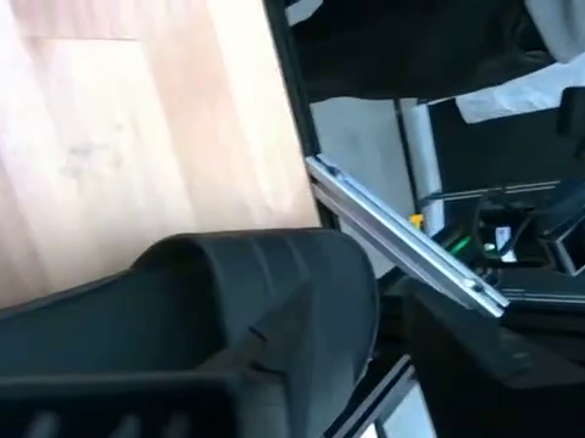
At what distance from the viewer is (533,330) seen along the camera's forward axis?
193 millimetres

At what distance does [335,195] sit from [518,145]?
2.09 m

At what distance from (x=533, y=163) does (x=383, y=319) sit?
83.31 inches

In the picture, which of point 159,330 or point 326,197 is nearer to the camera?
point 159,330

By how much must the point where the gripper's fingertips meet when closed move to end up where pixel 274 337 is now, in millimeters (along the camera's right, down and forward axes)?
(-22, 1, -39)

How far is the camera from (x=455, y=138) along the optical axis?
217.3 cm

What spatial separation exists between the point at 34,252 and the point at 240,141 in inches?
4.34

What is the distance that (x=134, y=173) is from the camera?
6.99 inches

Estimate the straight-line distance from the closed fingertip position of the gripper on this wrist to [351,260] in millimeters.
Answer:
111

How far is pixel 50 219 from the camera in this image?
0.504 feet

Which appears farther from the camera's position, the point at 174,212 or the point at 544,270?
the point at 544,270

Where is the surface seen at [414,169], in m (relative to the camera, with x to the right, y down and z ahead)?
(0.706, -0.284, 2.223)

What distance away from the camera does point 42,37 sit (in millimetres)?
157

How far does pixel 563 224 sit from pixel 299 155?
0.30 metres

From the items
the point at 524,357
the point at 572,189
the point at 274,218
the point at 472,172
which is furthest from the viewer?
the point at 472,172

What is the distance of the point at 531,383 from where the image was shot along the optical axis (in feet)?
0.17

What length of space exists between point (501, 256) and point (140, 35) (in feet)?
1.32

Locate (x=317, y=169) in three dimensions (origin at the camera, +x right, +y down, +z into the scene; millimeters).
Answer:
(17, -32, 260)

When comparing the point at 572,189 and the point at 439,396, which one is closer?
the point at 439,396

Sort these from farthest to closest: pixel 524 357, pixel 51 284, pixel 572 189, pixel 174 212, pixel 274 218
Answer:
pixel 572 189 > pixel 274 218 > pixel 174 212 > pixel 51 284 > pixel 524 357

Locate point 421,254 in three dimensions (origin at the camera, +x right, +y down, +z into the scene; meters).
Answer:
(0.080, 0.022, 0.240)

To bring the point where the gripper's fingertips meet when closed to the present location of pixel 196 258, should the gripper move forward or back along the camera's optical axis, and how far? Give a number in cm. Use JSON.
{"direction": "forward", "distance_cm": 4.8}

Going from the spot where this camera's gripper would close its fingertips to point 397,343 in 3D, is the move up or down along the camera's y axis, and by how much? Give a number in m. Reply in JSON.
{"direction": "down", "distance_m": 0.063}

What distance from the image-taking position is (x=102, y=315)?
144 millimetres

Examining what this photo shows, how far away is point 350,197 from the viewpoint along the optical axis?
25.7 cm

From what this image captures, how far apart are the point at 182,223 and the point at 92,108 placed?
6.0 cm

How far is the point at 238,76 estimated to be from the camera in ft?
0.73
